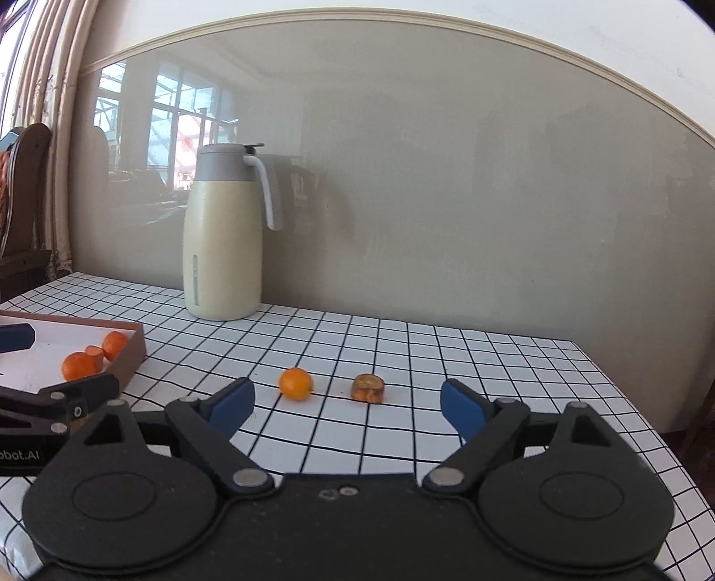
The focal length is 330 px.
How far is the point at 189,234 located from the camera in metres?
0.46

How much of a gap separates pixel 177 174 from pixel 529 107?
0.68 meters

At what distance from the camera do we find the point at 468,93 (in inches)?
18.06

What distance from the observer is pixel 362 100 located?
0.49 meters

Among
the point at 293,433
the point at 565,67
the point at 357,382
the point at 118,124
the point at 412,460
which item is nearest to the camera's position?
the point at 412,460

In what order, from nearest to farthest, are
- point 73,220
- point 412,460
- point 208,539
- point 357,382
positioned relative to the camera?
1. point 208,539
2. point 412,460
3. point 357,382
4. point 73,220

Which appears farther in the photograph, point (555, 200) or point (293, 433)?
point (555, 200)

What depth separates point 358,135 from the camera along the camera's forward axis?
50.9cm

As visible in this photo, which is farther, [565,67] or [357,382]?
[565,67]

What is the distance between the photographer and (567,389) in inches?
14.98

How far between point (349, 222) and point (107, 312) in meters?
0.45

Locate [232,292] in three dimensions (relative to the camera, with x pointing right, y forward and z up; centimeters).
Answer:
(-17.8, 48.4, 1.6)

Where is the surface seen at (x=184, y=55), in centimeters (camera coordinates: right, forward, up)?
(-34.2, 48.5, 51.5)

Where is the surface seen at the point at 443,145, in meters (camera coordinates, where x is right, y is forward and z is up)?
(0.155, 0.496, 0.261)

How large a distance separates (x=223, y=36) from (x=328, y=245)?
1.607 feet

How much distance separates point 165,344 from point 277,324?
0.574ft

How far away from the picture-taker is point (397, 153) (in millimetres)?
511

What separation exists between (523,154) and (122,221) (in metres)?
0.83

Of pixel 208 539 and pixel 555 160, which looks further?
pixel 555 160

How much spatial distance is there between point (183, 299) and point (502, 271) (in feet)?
1.88

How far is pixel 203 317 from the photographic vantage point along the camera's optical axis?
486mm

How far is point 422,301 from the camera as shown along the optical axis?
1.902 ft

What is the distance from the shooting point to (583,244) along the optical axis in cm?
50.5
